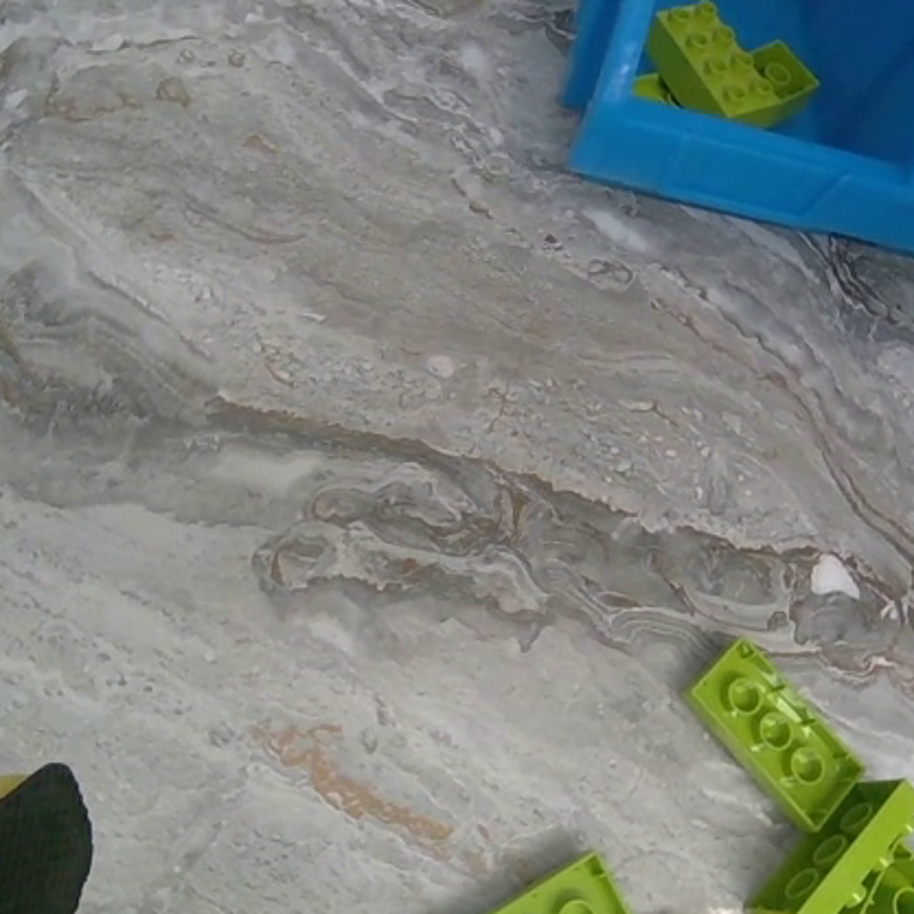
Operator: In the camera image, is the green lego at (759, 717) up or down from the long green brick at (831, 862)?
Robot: up
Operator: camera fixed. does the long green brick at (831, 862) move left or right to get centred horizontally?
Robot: left
